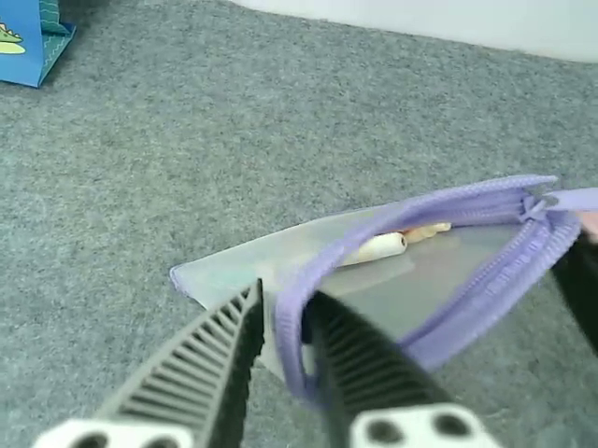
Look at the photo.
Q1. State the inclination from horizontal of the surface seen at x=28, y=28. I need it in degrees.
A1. Roughly 57°.

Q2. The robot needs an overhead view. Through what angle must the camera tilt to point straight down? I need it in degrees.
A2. Roughly 27°.

